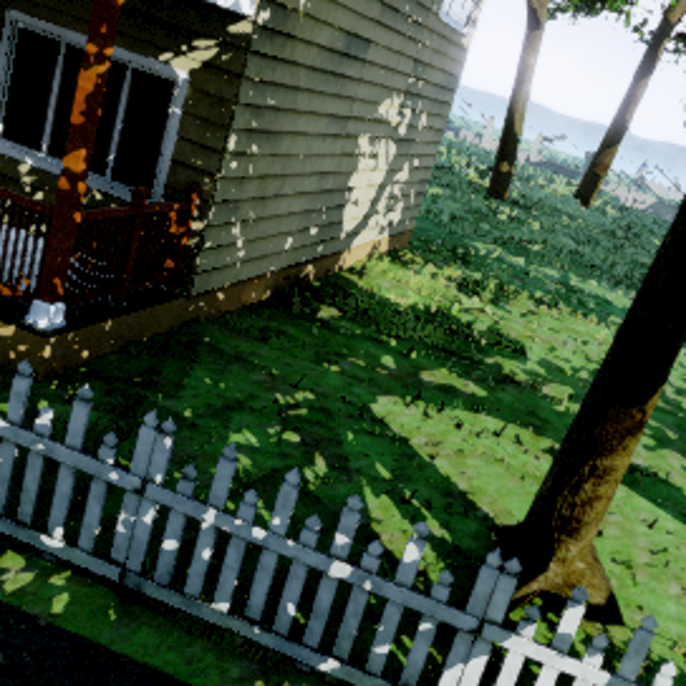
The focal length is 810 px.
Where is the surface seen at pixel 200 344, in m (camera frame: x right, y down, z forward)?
(-1.35, 0.00, 8.48)

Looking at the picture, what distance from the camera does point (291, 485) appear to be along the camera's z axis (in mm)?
4469

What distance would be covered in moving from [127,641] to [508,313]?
31.3ft

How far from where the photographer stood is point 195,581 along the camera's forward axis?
15.8 feet

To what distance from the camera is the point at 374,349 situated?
978 centimetres

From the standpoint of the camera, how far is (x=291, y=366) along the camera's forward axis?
335 inches

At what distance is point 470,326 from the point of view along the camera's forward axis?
11824 mm

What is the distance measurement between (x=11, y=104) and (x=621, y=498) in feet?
23.9

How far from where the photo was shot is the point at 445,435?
7.88 meters

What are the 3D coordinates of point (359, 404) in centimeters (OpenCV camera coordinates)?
(20, 59, 804)

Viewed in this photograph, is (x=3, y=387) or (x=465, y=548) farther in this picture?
(x=3, y=387)

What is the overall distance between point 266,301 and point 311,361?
5.37 ft

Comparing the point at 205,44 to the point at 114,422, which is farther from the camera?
the point at 205,44

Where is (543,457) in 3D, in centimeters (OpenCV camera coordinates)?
(203, 115, 793)

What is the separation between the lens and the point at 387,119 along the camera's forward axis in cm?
1204

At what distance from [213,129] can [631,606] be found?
5.76 metres

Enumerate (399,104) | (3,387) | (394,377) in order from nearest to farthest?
(3,387), (394,377), (399,104)

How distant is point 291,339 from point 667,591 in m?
4.93

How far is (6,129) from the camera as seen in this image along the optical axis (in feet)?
29.6

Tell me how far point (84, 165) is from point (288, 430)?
2.64 meters

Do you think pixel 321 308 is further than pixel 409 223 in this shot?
No

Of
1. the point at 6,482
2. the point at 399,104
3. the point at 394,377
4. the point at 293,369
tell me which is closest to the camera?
the point at 6,482

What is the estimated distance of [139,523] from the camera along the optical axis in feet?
16.0
